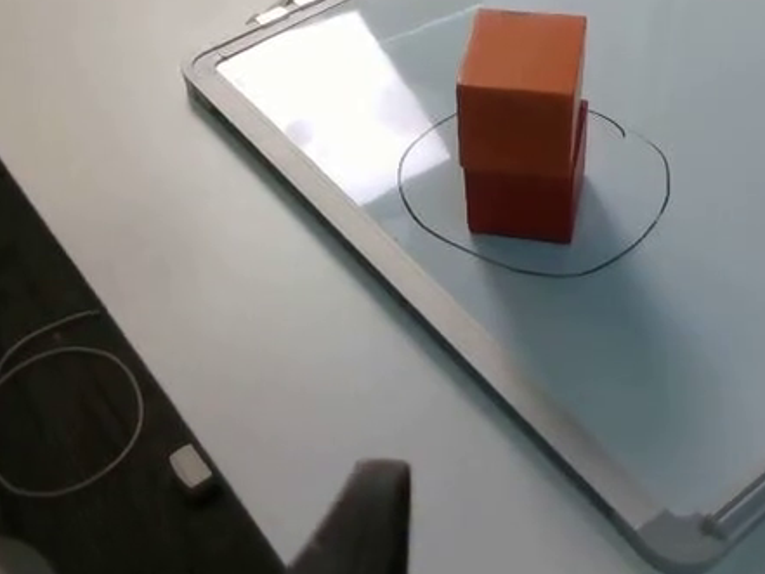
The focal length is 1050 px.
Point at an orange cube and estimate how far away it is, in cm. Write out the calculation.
Position in the image: (521, 82)
Edge pixels: (514, 173), (524, 12)
Span in pixels = √((524 - 514)² + (173 - 12)²) = 161 px
Physical span ≈ 6.9 cm
Depth = focal length · physical span / span in pixels = 1050 · 6.9 / 161 = 45.0 cm
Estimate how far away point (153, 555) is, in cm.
131.5
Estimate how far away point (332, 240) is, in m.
0.52
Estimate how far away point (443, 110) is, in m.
0.57
